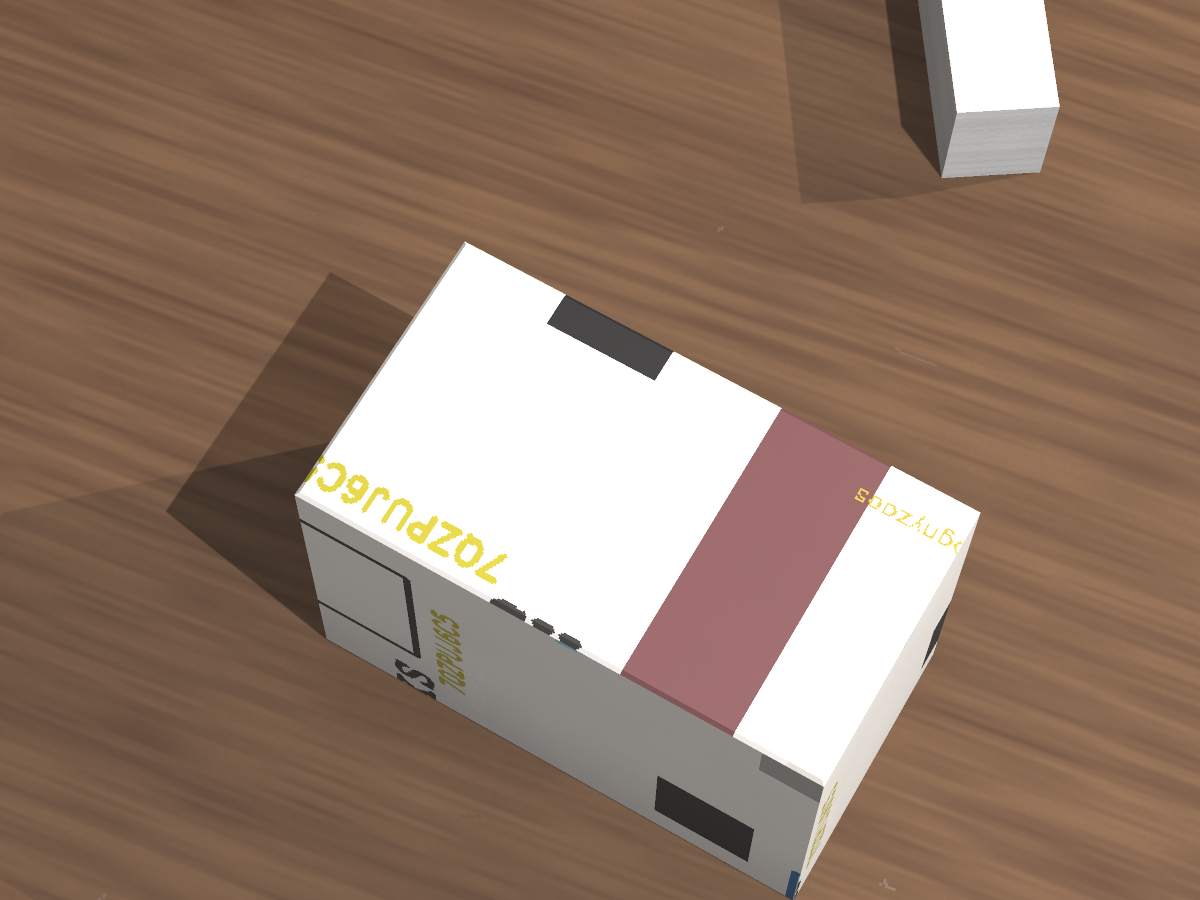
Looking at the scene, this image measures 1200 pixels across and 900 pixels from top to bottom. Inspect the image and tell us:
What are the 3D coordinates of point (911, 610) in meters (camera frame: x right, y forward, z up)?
(0.059, 0.563, -0.030)

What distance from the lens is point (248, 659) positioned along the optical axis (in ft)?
2.119

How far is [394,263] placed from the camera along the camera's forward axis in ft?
2.243

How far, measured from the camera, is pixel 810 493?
0.572 metres

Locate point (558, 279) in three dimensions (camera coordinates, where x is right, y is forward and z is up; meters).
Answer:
(-0.009, 0.682, 0.039)

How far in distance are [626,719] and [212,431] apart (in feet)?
0.453

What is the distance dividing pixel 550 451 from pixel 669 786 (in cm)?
7.7

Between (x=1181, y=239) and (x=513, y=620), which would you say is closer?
(x=513, y=620)

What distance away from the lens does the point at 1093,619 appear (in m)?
0.651

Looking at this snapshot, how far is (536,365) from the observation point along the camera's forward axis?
58.2 centimetres

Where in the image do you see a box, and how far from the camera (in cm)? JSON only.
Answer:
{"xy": [630, 565], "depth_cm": 56.6}

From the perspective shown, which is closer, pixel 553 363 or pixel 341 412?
pixel 553 363

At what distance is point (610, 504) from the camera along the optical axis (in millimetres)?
571

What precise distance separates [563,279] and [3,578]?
142 millimetres

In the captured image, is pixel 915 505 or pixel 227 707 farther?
pixel 227 707

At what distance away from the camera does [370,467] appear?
1.881 ft

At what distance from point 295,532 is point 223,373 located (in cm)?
4.2

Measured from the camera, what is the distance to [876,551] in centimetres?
56.7
